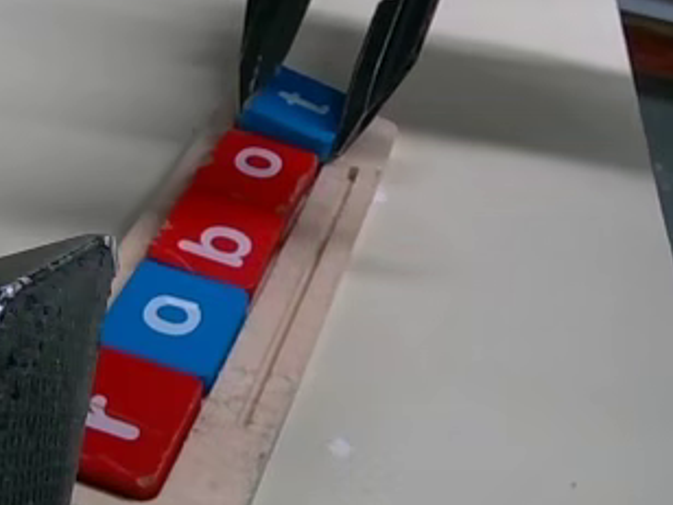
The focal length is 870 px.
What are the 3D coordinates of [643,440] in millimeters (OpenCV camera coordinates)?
(84, 51, 239)

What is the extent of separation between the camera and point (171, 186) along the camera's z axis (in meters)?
0.277

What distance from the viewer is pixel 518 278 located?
0.908ft

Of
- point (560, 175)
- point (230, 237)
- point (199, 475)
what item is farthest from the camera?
point (560, 175)

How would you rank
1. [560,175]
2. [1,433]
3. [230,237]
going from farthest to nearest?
[560,175]
[230,237]
[1,433]

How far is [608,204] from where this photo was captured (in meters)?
0.313

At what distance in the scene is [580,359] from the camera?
10.09 inches

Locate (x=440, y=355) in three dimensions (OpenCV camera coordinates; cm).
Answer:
(3.0, 2.9, 24.9)

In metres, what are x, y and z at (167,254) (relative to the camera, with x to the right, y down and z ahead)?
(-0.047, 0.000, 0.246)

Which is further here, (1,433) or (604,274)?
(604,274)

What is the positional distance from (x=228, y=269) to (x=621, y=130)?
19.1cm

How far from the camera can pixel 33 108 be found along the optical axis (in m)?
0.301

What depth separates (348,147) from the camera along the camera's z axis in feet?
0.991

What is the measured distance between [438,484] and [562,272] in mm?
96

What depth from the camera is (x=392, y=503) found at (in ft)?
0.696

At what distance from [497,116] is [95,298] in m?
0.268

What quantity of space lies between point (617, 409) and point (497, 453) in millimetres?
42

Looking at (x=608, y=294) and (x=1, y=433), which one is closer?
(x=1, y=433)

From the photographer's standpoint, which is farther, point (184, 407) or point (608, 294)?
point (608, 294)

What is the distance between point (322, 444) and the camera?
0.724 ft

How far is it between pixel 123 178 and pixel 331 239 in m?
0.071

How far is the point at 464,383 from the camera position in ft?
0.796

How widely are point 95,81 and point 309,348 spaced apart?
144 mm
